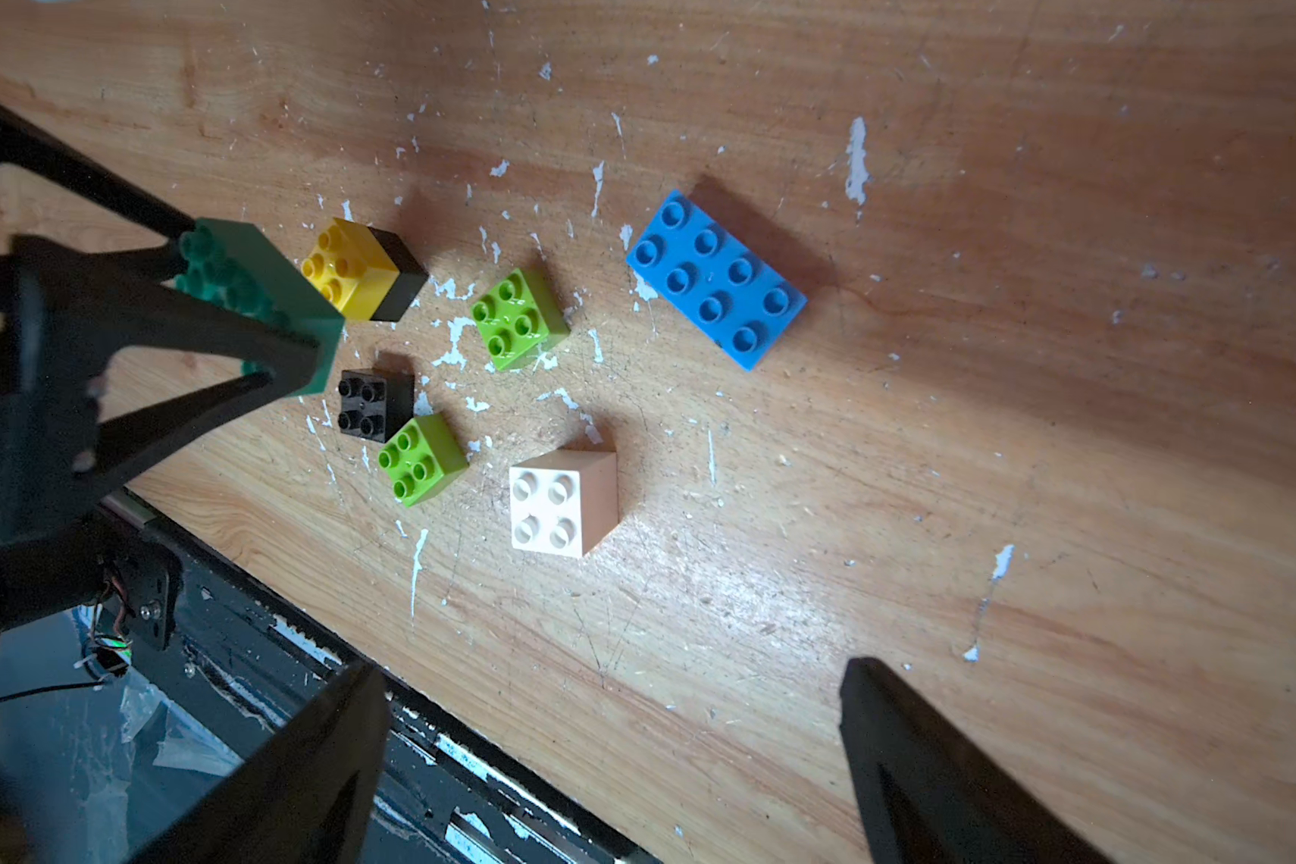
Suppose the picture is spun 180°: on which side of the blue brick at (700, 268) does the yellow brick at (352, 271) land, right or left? right
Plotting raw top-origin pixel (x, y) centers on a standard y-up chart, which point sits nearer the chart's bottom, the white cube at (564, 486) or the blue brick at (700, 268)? the blue brick
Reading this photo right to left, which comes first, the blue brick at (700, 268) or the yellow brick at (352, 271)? the blue brick
